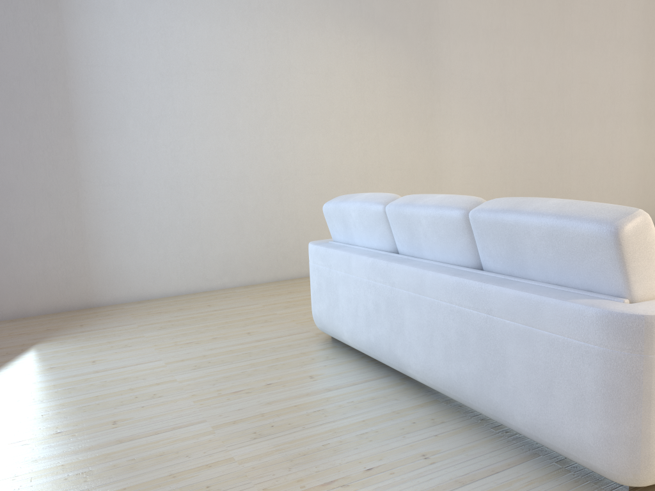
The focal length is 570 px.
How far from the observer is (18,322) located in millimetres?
4090

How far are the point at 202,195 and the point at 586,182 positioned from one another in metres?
4.73

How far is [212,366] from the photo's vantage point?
9.69 ft

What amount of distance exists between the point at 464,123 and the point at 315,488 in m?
4.87

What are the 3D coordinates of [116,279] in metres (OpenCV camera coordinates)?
(-1.67, 0.27, 4.51)

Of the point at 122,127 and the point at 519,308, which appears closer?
the point at 519,308

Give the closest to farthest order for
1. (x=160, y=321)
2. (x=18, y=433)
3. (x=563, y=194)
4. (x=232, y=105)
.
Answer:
(x=18, y=433)
(x=160, y=321)
(x=232, y=105)
(x=563, y=194)

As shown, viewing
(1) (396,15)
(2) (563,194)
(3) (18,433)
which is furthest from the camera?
(2) (563,194)

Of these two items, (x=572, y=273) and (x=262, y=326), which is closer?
(x=572, y=273)

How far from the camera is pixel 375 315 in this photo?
268 cm

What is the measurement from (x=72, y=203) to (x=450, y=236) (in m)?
3.17

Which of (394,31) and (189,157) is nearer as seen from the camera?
(189,157)

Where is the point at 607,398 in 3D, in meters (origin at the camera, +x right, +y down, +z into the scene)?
(0.79, 0.43, 1.60)

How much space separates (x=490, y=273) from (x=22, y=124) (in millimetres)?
3578

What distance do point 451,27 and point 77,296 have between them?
4347 mm

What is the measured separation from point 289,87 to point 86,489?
388 centimetres

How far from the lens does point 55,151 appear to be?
13.8 ft

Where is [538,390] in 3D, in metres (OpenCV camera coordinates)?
(0.68, 0.47, 1.82)

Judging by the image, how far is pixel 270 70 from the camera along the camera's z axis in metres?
4.92

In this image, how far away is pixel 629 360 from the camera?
5.06ft

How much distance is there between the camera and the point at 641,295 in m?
1.66

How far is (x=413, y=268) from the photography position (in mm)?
2369

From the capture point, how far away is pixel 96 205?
4.38 meters
